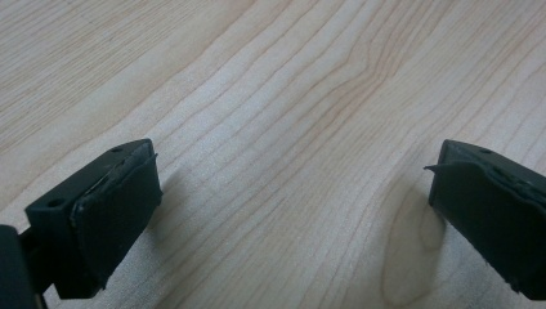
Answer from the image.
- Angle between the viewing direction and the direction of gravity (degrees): 22
